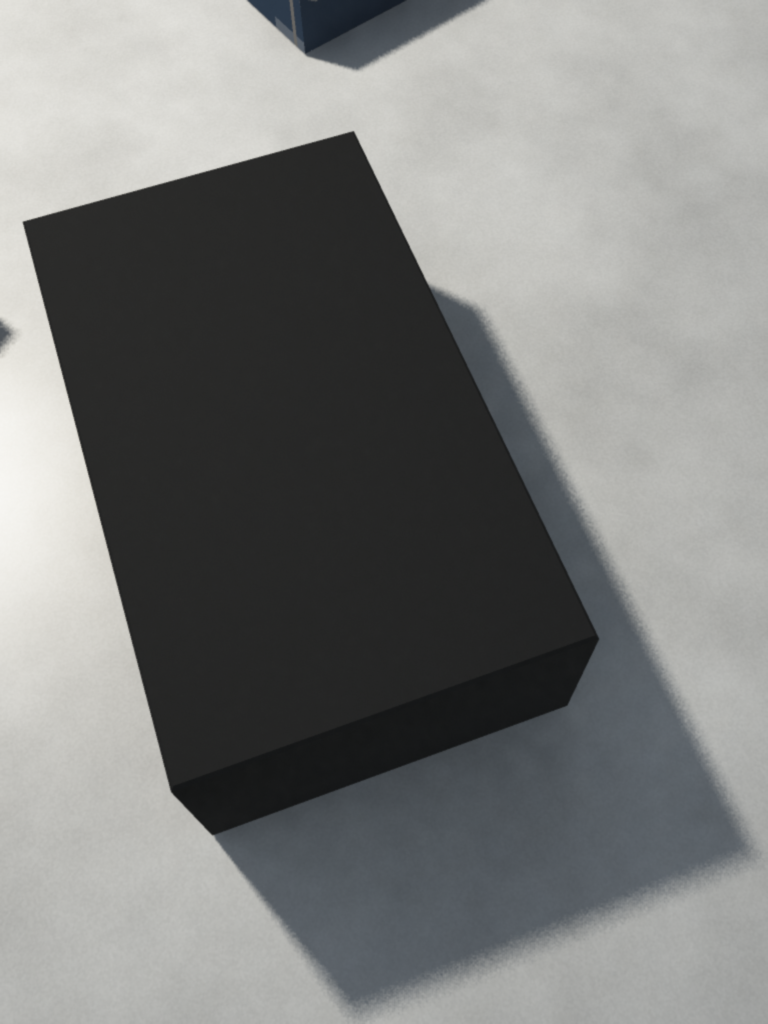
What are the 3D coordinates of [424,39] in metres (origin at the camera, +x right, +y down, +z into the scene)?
(0.014, -0.168, 0.366)

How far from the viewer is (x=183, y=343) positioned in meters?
0.246

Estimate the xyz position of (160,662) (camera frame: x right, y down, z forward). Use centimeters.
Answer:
(-4.6, 3.1, 21.0)

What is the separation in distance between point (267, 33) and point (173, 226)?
0.474ft

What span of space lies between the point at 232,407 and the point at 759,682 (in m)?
0.146

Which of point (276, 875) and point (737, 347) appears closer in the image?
point (276, 875)

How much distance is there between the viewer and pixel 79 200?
33.4cm

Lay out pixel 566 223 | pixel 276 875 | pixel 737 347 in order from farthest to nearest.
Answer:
pixel 566 223 > pixel 737 347 > pixel 276 875

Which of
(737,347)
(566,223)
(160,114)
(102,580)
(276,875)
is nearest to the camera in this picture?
(276,875)

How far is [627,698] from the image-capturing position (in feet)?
0.837

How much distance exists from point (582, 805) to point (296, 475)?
103mm

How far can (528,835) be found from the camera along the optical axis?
24.1 cm

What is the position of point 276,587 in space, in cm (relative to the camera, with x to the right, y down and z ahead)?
(-2.3, 1.6, 21.7)

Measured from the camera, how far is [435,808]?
9.60 inches

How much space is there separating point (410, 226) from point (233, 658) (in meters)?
0.172

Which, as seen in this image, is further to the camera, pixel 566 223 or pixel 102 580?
pixel 566 223

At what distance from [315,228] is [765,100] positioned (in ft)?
0.600

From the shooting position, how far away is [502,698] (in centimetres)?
22.5

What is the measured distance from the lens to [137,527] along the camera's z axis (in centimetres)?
22.4

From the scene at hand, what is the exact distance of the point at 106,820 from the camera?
0.801 ft

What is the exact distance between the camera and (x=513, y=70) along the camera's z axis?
358mm

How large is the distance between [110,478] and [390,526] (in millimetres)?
64

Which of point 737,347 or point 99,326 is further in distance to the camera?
point 737,347
